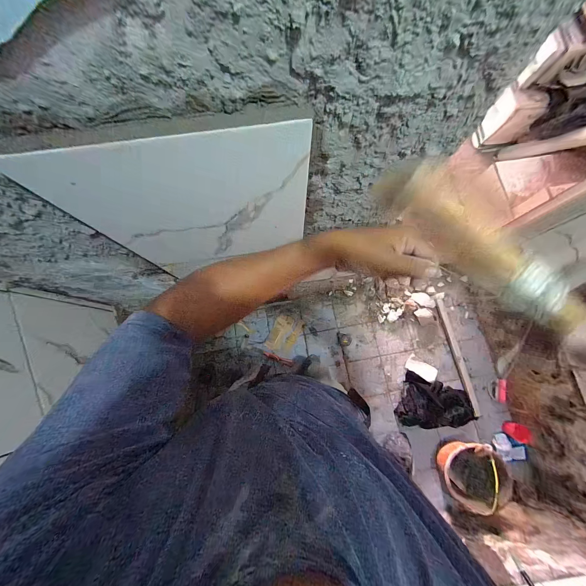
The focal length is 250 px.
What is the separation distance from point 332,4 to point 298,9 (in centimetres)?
3.1

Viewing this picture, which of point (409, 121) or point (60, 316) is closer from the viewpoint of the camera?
point (409, 121)

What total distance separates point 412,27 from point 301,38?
113mm

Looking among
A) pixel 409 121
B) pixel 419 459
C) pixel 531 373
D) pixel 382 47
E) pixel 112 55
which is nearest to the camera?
pixel 112 55

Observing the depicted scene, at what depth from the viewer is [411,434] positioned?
1.47 m

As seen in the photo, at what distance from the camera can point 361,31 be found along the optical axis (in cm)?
25.0

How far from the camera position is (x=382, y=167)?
458 mm

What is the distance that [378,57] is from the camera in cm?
27.6

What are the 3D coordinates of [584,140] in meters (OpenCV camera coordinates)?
(1.528, -0.802, 1.311)

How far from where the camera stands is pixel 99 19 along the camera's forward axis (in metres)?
0.21

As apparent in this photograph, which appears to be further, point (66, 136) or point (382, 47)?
point (66, 136)

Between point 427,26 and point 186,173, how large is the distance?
413 mm

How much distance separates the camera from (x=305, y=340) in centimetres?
149.2

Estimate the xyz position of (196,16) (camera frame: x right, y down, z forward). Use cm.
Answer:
(-8.6, -24.8, 22.5)

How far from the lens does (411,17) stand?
244 mm

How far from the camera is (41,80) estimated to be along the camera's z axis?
0.822 feet

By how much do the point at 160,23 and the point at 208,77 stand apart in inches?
2.10

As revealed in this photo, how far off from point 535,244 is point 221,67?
1.36m

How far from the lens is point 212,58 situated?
255 mm

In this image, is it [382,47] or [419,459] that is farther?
[419,459]

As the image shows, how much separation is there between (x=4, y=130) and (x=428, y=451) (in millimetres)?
1883

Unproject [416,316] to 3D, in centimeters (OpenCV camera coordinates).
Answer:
(73.7, 14.2, 149.1)

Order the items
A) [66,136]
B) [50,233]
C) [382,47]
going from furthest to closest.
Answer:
[50,233], [66,136], [382,47]
